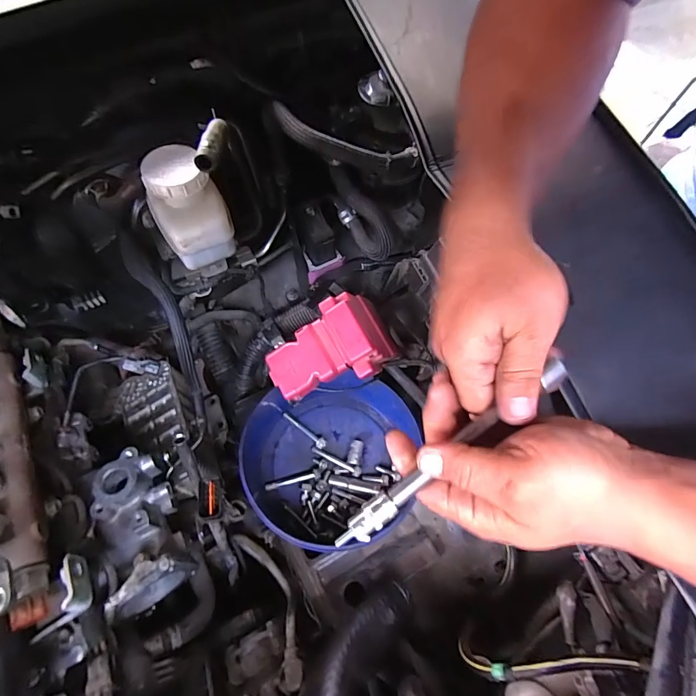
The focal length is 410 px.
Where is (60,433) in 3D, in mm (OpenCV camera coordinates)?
(-326, 97, 464)

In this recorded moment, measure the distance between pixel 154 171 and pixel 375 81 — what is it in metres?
0.243

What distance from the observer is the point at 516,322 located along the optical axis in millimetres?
227

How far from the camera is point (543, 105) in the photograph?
262 mm

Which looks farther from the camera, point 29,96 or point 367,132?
point 367,132

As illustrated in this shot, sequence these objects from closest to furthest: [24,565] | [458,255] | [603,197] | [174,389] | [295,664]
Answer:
[458,255] < [24,565] < [603,197] < [295,664] < [174,389]

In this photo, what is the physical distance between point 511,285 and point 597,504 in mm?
119

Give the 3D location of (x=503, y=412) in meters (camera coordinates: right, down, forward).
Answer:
(0.091, 0.038, 0.240)

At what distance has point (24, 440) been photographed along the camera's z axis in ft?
1.208

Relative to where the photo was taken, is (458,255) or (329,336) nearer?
(458,255)

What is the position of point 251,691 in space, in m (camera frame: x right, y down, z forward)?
(-0.102, 0.363, 0.431)

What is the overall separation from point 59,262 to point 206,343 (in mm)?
228

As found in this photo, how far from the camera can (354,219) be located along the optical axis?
1.747 ft

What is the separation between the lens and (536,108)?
257 millimetres

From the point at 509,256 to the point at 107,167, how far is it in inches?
16.20

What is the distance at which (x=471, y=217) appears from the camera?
0.246 m

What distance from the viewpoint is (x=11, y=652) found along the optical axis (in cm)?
28.9

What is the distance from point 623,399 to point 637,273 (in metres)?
0.105

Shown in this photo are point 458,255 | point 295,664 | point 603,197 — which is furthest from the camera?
point 295,664

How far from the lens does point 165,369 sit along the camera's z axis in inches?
23.76

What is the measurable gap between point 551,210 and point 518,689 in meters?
0.406

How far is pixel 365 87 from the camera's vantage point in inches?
16.96
